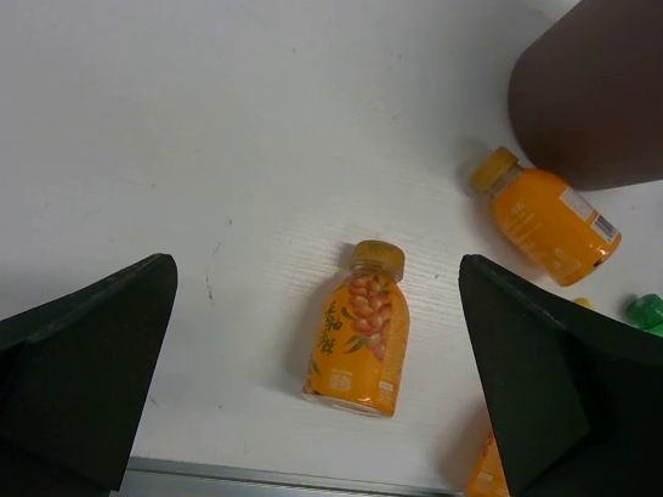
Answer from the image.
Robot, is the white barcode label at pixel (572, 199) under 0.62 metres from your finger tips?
Yes
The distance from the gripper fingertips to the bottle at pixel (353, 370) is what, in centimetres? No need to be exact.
16 centimetres
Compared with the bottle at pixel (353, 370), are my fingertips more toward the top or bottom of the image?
Top
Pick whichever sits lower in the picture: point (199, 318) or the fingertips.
Point (199, 318)
